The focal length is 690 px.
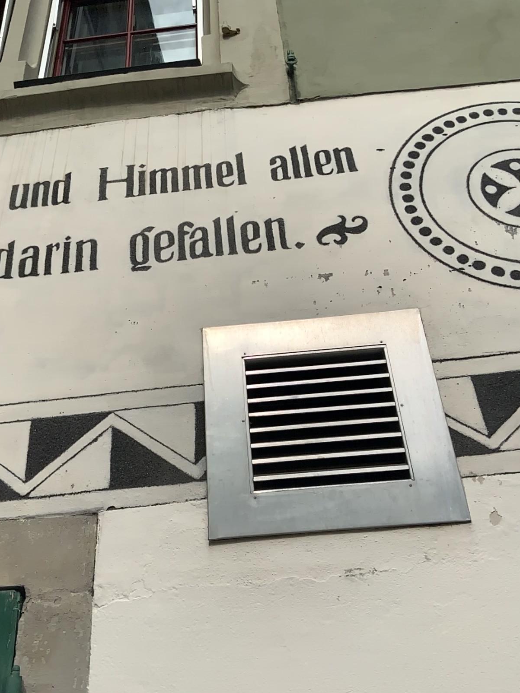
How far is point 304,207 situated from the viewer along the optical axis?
6.54ft

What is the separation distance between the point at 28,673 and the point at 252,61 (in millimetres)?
1980

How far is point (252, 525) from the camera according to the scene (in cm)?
148

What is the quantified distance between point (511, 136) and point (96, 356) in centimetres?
138

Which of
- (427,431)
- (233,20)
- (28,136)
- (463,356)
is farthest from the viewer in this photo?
(233,20)

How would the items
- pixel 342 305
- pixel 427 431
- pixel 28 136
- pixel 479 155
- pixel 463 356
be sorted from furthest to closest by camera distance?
pixel 28 136 > pixel 479 155 > pixel 342 305 > pixel 463 356 > pixel 427 431

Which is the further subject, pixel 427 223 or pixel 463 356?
pixel 427 223

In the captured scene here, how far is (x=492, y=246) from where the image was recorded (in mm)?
1875

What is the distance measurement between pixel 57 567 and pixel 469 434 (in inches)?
37.9

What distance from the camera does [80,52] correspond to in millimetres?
3014

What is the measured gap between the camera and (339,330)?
1749mm

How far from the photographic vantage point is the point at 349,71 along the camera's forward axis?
2.33 m

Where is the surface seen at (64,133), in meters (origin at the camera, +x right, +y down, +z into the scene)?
(-0.64, -0.70, 2.26)

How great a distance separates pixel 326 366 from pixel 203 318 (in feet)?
1.13

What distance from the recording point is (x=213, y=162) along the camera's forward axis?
83.7 inches

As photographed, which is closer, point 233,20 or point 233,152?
point 233,152

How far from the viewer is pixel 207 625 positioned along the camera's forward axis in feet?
4.56

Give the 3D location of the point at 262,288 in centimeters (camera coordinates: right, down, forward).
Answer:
(1, -15, 185)

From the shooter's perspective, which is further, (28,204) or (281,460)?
(28,204)

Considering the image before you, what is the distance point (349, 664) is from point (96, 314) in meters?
1.05

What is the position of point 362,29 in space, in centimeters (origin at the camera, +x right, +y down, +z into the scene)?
(36, -110, 244)

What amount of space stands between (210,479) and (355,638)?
1.47 ft

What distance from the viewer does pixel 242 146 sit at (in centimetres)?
216
